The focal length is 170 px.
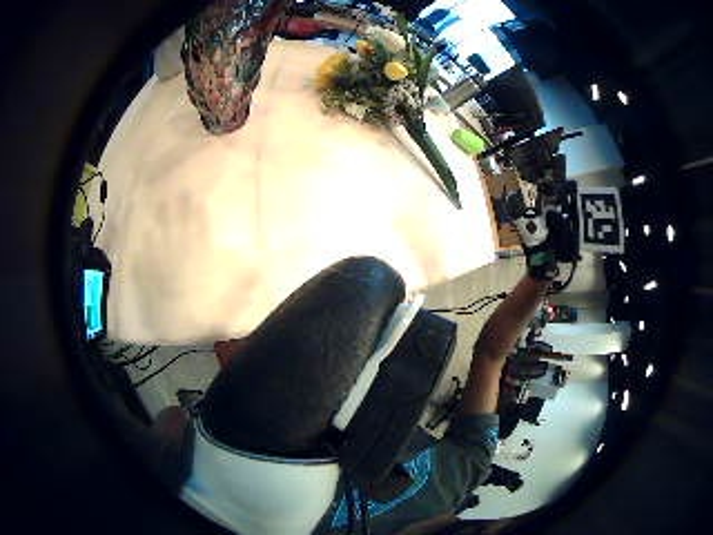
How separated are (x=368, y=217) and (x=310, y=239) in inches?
3.90

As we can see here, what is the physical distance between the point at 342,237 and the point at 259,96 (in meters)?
0.29

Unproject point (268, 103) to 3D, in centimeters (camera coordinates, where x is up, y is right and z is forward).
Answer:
(22.0, -17.6, 21.3)

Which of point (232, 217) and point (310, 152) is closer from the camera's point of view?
point (232, 217)

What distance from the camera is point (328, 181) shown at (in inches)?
9.87

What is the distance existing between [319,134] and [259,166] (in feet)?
0.37

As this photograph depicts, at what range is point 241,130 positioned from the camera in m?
0.19

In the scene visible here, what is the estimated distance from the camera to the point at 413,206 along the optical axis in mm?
336

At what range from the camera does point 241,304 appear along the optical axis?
16.0 cm

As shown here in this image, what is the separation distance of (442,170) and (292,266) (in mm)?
356

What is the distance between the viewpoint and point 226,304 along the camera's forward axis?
0.15 m

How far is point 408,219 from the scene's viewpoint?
0.32 meters

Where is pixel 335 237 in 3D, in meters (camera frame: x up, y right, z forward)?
(-0.007, -0.051, 0.241)

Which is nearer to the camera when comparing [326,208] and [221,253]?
[221,253]

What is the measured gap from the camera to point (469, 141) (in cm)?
52.8

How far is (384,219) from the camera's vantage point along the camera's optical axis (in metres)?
0.29

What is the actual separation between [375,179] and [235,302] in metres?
0.28

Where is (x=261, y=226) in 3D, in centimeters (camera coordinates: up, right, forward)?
(0.7, -13.6, 19.1)

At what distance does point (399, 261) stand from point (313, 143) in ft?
0.80

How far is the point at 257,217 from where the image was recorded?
0.621 ft

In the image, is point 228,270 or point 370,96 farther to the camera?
point 370,96
